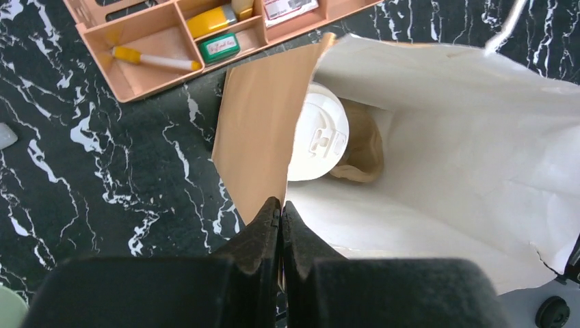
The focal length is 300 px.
Query: Tell me the distance from the viewpoint to the point at 122,52. I need it in m. Roughly is fine. Leave out the unit.
Result: 0.31
Query: Which is the closer of the two, the point at 124,66 or the point at 496,253?
Result: point at 496,253
Query: How much farther off is the point at 156,137 than the point at 449,203 in m? Roughly is fine. Leave out the unit.
Result: 0.09
Query: Depth of the point at 206,191 from the viewer in m? Roughly is fine. Leave out the unit.
Result: 0.40
